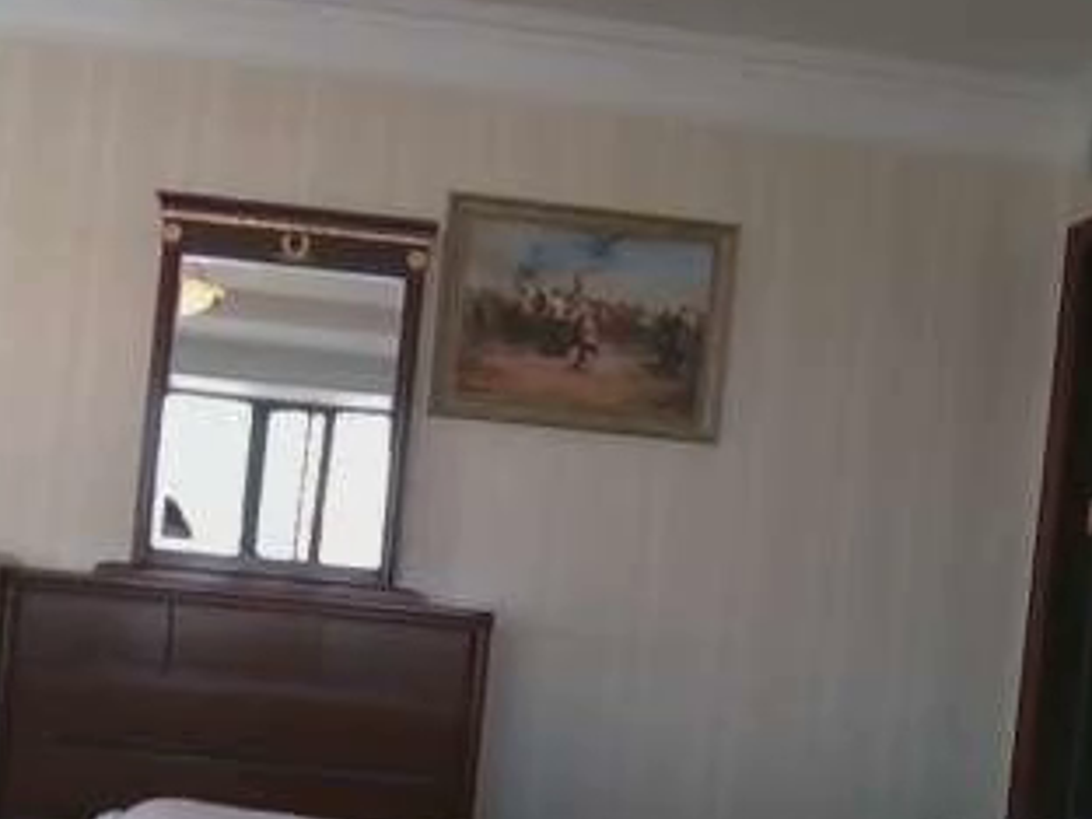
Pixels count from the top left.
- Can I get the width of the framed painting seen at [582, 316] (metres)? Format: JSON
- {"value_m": 0.80}
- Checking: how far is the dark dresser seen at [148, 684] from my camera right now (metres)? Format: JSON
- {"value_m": 3.25}
